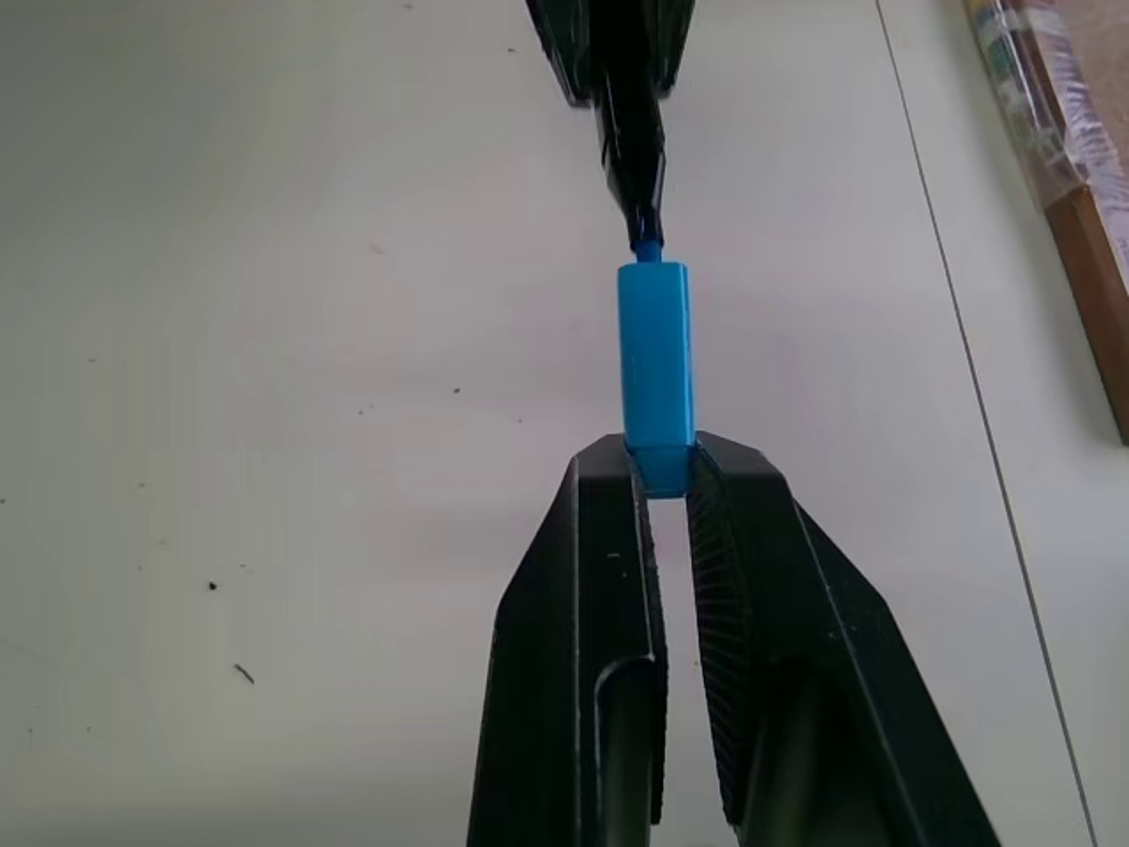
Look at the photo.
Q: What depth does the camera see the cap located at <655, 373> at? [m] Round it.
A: 0.10m
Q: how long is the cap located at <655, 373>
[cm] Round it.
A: 3cm
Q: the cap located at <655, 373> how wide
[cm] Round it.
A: 1cm
